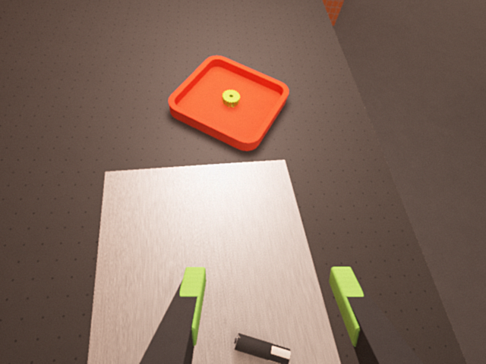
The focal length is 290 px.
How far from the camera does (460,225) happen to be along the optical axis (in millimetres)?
1103

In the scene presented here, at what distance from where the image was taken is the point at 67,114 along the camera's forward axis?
0.388m

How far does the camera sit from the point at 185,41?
0.496 metres

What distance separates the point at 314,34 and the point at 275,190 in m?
0.359

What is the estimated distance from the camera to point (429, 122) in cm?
137.7

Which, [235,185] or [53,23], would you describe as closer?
[235,185]

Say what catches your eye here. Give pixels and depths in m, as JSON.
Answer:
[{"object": "battery", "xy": [262, 349], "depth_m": 0.261}, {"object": "tray", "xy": [212, 108], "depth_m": 0.420}, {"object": "gear", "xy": [231, 98], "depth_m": 0.419}]

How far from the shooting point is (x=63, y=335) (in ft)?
0.858

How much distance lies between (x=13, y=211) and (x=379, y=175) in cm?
44.4

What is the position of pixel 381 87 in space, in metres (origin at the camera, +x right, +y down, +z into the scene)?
(0.700, -0.477, 1.470)

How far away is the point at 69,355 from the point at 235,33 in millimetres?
517

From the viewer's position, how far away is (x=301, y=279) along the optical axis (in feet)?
1.020

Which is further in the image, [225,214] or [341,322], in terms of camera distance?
[225,214]

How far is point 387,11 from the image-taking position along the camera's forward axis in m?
1.870

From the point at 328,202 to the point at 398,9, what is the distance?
2.125 m

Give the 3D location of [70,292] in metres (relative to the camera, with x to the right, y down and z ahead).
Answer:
(-0.166, 0.106, 0.280)

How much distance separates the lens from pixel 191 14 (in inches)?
21.25

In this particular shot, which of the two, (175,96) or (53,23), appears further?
(53,23)
